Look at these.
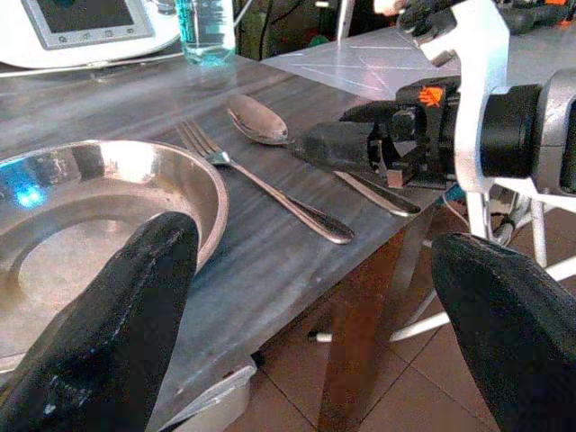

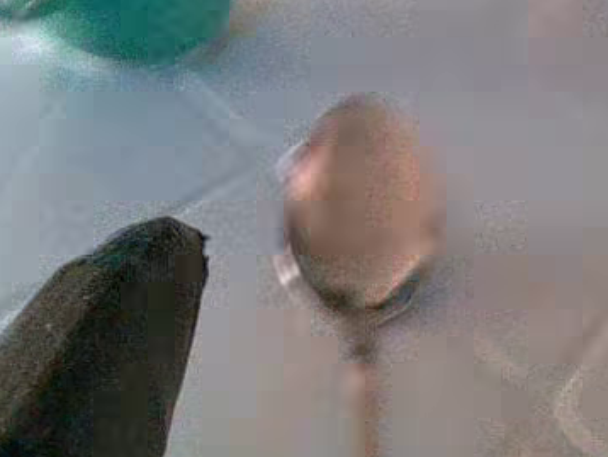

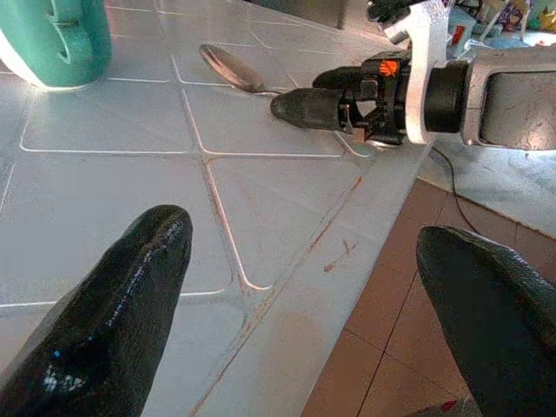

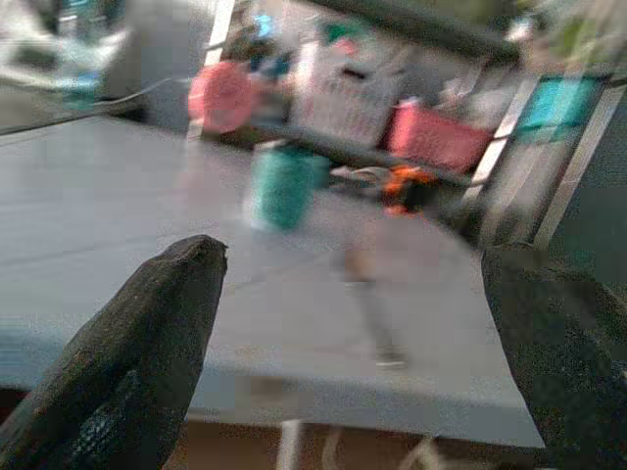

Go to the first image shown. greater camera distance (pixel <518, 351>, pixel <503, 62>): pixel <503, 62>
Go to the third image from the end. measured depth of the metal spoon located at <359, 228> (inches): 6.7
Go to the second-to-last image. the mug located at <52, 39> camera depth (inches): 9.3
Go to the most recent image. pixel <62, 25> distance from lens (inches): 37.3
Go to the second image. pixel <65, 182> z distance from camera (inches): 8.2
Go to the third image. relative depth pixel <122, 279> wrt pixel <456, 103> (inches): -6.2
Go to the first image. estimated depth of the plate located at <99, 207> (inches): 9.2
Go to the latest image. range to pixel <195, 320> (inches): 3.2
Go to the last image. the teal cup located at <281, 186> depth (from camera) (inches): 19.3
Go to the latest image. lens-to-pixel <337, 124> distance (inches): 38.4
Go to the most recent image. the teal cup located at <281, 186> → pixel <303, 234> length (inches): 2.7
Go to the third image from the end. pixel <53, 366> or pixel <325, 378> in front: pixel <53, 366>
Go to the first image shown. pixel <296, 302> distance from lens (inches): 7.4
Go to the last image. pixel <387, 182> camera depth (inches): 33.9
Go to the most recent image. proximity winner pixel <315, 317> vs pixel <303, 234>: pixel <315, 317>
